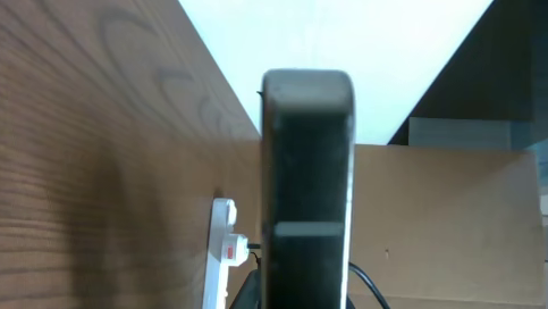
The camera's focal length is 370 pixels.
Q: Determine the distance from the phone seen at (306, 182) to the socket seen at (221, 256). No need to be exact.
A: 558 millimetres.
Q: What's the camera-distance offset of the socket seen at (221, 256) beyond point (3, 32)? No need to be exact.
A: 374 millimetres.
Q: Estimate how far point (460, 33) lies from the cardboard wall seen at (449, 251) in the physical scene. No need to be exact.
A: 675 millimetres.
